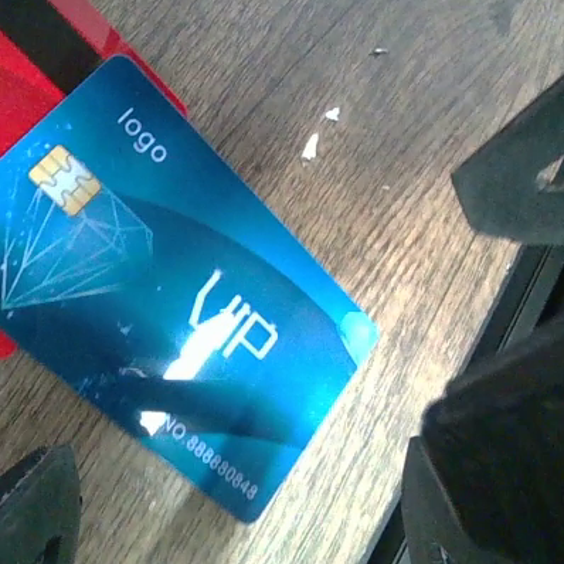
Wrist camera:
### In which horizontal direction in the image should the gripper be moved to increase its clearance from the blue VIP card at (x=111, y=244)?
right

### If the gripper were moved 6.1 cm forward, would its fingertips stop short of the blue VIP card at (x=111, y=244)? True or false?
false

